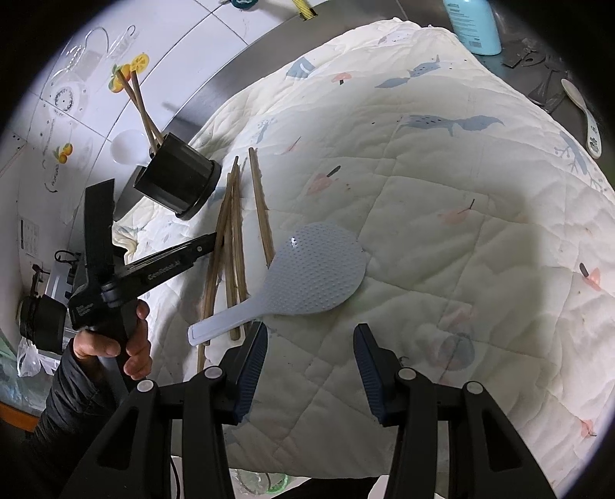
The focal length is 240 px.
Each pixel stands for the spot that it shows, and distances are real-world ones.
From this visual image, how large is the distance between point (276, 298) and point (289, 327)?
0.92 inches

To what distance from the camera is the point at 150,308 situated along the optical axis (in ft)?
1.07

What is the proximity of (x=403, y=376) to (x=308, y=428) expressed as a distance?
3.56 inches

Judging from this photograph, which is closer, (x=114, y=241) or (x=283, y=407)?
(x=283, y=407)

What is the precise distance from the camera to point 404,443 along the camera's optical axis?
0.05 m

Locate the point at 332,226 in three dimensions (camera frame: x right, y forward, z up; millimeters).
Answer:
(17, 167, 28)

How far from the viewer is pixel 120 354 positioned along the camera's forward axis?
6.11 inches

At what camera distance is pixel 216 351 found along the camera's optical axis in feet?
0.65

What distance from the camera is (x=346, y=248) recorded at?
0.15 m

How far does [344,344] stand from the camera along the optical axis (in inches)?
5.40

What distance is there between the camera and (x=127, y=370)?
0.512 ft

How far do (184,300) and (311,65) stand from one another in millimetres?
406

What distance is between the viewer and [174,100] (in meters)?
0.32

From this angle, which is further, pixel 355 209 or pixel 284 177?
pixel 284 177

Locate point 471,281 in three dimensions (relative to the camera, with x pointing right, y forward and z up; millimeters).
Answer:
(89, 106, -9)

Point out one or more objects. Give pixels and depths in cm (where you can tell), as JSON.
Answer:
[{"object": "white spoon", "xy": [588, 114]}, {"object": "pale blue rice paddle", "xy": [315, 268], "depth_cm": 15.6}]

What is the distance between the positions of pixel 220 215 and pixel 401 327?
24.0cm

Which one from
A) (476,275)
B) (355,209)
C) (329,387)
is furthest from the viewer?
(355,209)
